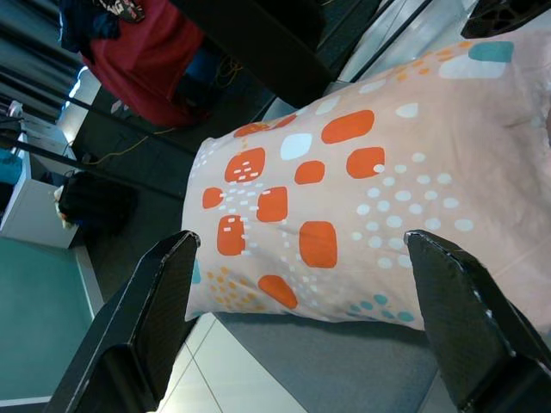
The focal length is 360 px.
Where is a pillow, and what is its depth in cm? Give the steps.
Pixel: (303, 201)
Edge pixels: (366, 81), (366, 319)
Size in pixels = 319 - 81 = 238 px
True size ≈ 35.7 cm
Depth = focal length · true size / size in pixels = 360 · 35.7 / 238 = 54.0 cm
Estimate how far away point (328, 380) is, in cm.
58.4
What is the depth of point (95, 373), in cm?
6.3
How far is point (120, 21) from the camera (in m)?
1.59
